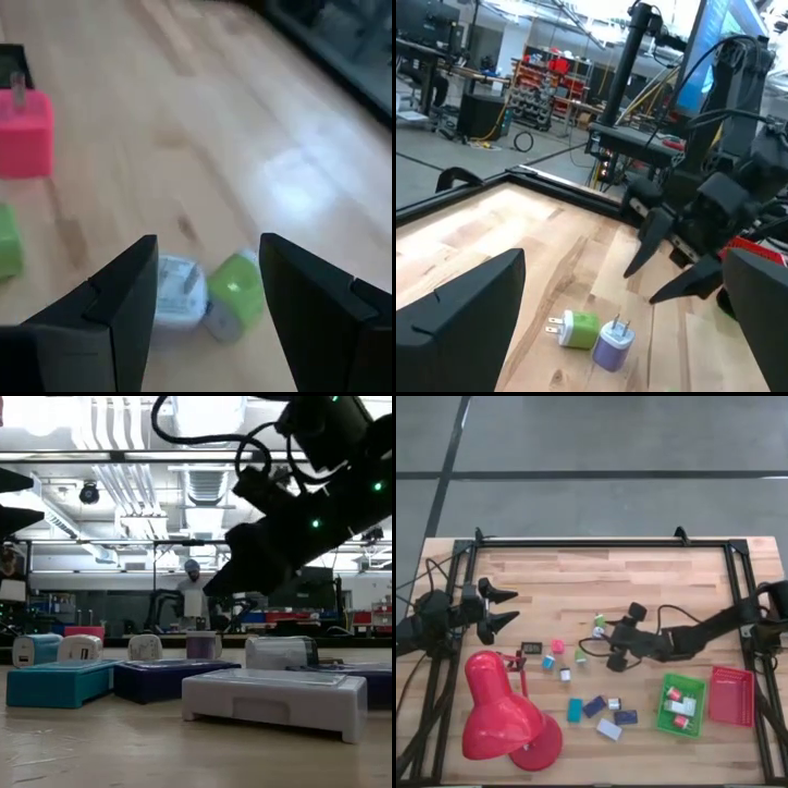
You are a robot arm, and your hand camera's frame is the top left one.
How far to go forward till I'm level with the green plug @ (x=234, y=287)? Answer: Roughly 40 mm
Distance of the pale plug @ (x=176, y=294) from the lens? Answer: Roughly 145 mm
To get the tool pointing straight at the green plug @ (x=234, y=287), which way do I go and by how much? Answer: 12 mm right; 41 mm down
